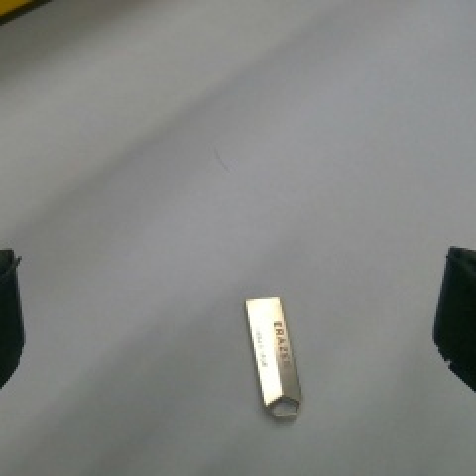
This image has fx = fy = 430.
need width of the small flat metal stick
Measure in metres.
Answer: 0.012 metres
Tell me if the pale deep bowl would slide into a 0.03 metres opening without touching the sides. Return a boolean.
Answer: I can't see the pale deep bowl here.
